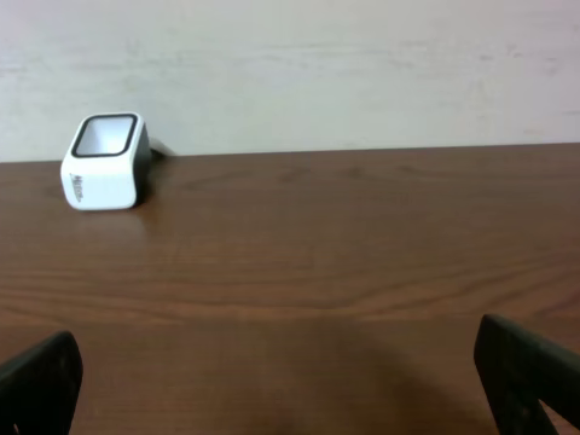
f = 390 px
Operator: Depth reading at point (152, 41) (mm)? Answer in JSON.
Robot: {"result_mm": 499}
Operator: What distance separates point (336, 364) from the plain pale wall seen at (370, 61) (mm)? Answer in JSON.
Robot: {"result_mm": 397}
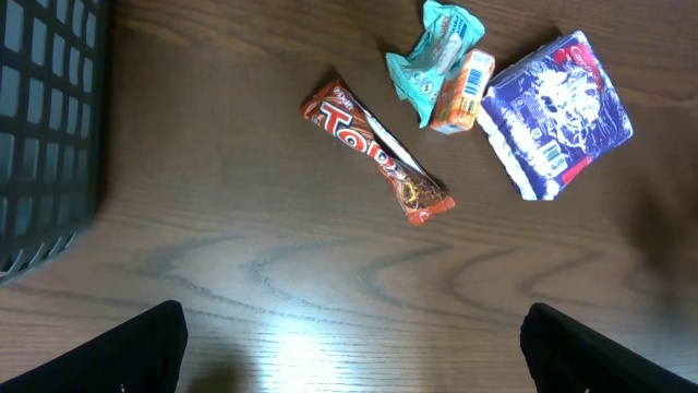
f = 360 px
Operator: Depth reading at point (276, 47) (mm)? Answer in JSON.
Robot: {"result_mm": 354}
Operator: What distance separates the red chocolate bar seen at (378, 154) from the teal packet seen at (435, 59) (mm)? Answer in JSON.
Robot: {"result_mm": 105}
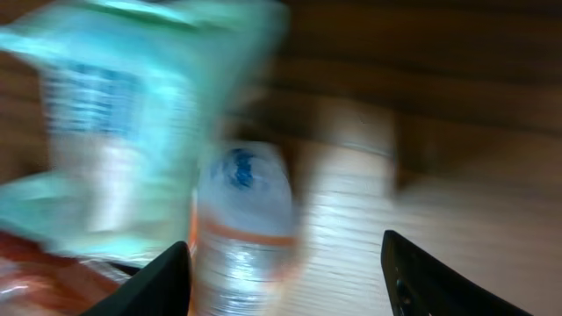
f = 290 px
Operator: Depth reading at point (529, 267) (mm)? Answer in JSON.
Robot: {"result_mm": 102}
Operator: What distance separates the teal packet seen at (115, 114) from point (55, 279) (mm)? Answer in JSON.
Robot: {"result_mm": 98}
